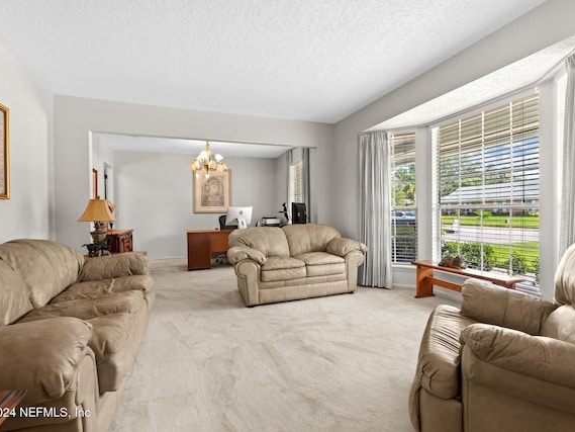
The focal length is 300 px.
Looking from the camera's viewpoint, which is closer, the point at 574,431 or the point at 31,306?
the point at 574,431

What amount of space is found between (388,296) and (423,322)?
0.95m

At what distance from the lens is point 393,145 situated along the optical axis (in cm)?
460

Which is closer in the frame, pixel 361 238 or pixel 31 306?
pixel 31 306

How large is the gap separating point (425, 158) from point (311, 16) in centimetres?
272

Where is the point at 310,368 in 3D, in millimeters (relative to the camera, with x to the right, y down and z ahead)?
(176, 1121, 2224)

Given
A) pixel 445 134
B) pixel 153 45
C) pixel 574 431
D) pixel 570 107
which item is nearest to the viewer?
pixel 574 431

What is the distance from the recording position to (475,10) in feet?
7.36

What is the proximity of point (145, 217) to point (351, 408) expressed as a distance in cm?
690

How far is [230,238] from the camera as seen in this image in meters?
4.43

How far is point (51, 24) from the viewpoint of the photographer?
8.27 feet

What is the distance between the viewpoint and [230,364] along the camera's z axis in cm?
233

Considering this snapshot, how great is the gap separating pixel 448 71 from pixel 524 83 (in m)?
0.71

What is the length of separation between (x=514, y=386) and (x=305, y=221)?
14.5 ft

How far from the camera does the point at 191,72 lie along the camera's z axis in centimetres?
333

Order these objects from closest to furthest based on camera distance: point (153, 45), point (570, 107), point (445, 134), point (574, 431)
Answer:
point (574, 431) → point (570, 107) → point (153, 45) → point (445, 134)

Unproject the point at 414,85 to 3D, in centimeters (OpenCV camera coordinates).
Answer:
(150, -153, 349)

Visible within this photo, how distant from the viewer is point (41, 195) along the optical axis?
364 cm

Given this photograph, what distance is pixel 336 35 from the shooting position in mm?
2597

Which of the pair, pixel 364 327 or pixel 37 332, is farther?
pixel 364 327

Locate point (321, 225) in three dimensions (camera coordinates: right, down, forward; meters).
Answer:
(0.58, 0.15, 5.00)

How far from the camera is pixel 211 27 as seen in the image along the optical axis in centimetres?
252

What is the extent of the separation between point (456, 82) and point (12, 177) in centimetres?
436
